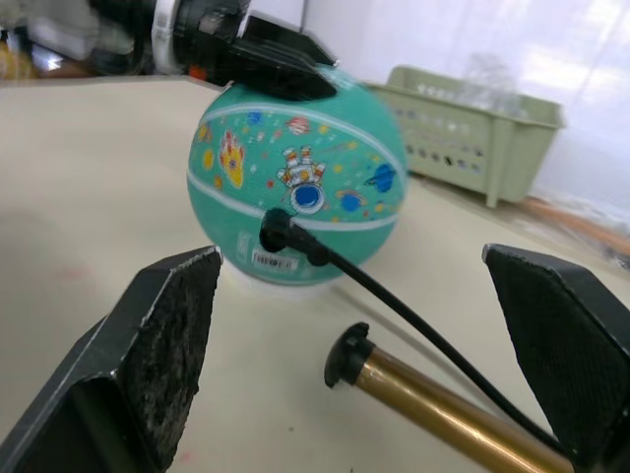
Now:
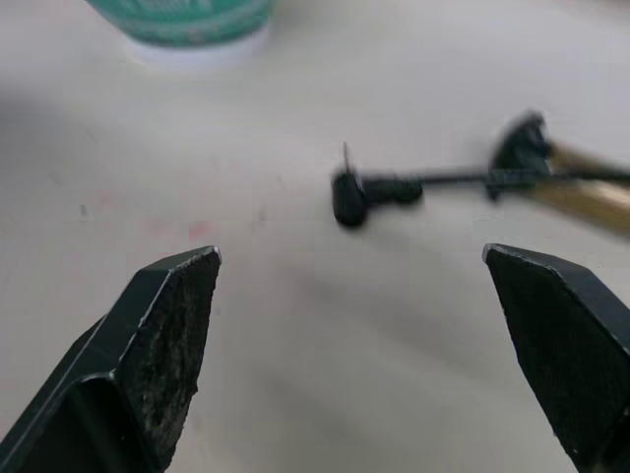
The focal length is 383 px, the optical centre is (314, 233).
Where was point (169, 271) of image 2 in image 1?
on the gripper
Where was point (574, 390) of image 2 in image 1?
on the gripper
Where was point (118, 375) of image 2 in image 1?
on the gripper
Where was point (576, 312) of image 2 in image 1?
on the gripper
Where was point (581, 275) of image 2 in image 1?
on the gripper
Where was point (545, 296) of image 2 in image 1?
on the gripper
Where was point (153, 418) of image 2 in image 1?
on the gripper
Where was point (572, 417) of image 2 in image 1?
on the gripper
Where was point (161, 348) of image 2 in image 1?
on the gripper
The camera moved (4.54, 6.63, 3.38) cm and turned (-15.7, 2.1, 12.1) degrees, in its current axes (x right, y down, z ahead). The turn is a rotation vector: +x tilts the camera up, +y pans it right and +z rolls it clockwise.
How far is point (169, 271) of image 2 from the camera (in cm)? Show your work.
In image 1: it moves with the camera, so can't triangulate
Depth ≈ 7.3 cm
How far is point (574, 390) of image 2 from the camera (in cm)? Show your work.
In image 1: it moves with the camera, so can't triangulate
Depth ≈ 6.8 cm
